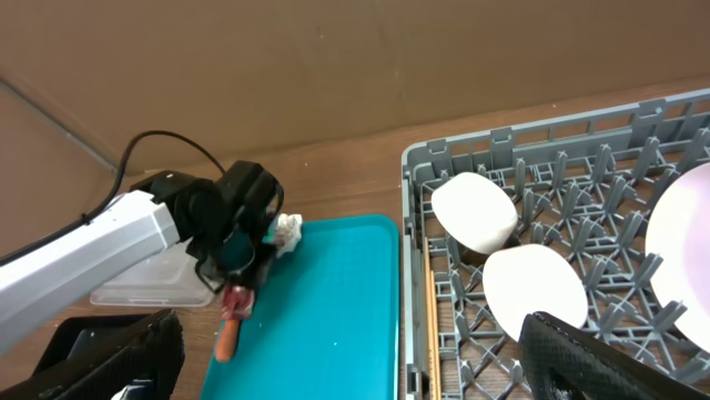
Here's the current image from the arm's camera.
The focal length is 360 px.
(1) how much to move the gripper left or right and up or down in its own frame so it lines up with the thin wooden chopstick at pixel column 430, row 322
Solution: 10.4 cm to the right, then 27.9 cm down.
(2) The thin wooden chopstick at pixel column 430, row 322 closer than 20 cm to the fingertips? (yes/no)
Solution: No.
